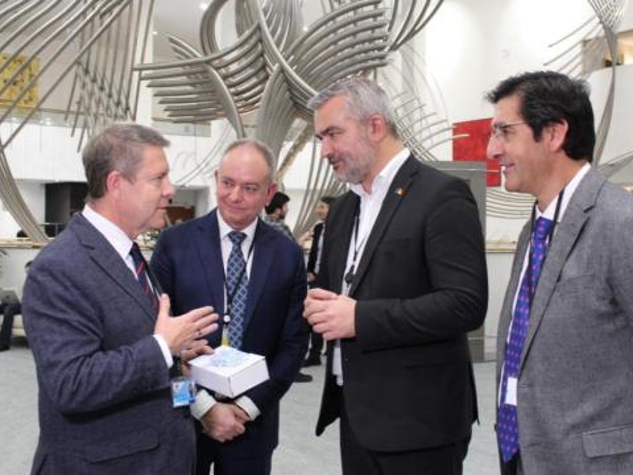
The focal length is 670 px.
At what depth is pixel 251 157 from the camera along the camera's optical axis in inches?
76.6

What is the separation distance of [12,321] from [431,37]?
13.2 meters

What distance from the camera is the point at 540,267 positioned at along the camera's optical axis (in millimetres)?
1487

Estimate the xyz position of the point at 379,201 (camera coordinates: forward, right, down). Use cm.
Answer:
(180, 17, -10)

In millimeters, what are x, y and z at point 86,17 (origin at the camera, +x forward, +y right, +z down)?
(4720, -1623, -1549)

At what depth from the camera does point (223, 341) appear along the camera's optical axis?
1926 millimetres

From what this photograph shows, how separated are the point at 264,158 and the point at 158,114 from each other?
22221mm

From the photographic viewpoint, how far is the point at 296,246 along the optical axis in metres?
2.05

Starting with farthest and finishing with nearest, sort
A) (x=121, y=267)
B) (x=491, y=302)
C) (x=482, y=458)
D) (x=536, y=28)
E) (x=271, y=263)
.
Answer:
(x=536, y=28) → (x=491, y=302) → (x=482, y=458) → (x=271, y=263) → (x=121, y=267)

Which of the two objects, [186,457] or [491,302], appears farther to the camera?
[491,302]

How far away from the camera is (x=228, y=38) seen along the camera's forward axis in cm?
1511

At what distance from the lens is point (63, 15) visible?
14.9 ft

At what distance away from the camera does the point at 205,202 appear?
19.7 m

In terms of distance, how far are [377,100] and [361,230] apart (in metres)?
0.34

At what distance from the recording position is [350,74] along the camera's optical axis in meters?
5.29

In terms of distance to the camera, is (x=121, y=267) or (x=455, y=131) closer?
(x=121, y=267)

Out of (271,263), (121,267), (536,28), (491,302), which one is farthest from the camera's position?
(536,28)

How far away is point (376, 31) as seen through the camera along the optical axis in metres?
5.14

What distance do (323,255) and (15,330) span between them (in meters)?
7.08

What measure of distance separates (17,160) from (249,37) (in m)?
13.0

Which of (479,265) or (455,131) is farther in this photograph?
(455,131)

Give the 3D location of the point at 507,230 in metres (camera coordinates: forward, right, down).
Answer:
(16.71, 4.72, -0.18)

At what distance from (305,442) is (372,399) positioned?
260 centimetres
